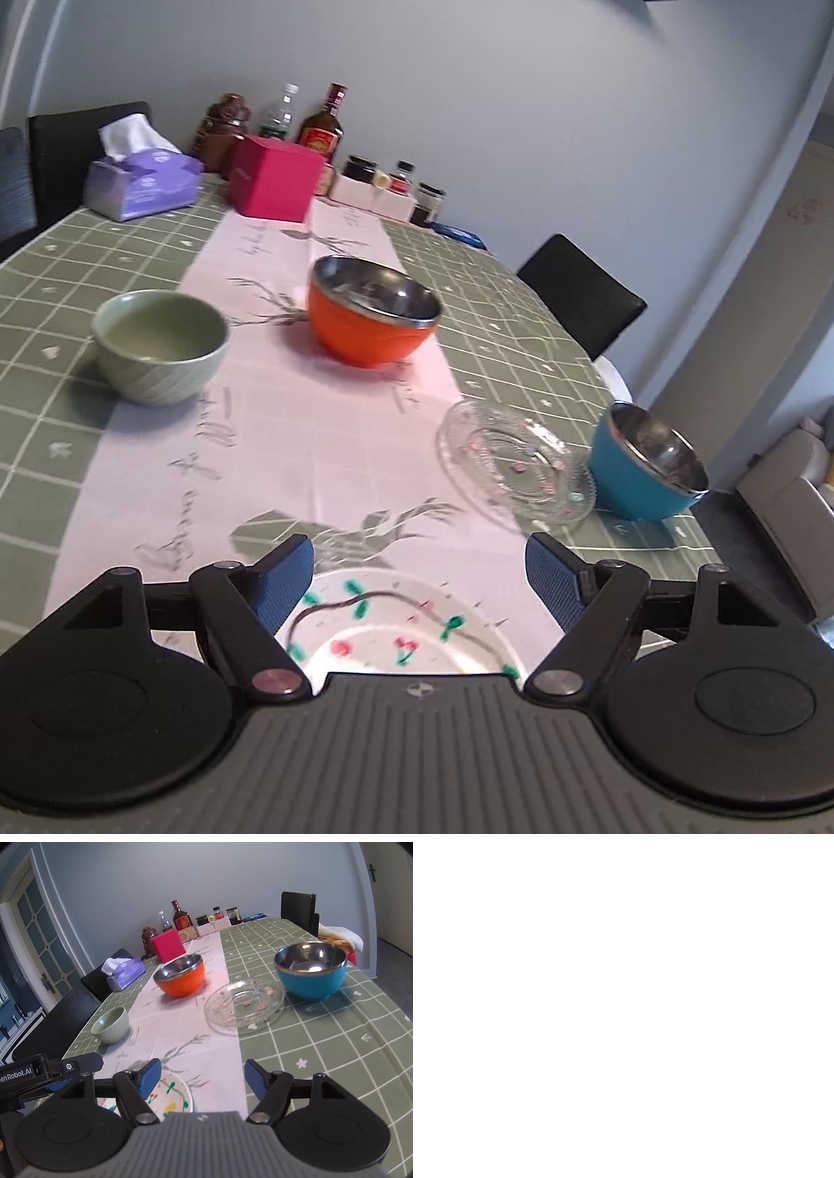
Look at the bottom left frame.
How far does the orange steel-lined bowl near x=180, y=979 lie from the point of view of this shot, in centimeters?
41.3 cm from the camera.
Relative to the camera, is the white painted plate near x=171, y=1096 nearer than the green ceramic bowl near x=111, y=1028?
yes
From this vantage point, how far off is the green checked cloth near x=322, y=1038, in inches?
About 8.7 in.
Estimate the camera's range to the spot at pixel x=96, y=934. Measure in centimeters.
112.7 cm or so.
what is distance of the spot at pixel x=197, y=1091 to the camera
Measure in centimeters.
The spot at pixel x=197, y=1091 sits about 23.7 cm away.
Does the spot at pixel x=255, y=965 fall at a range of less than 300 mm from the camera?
no
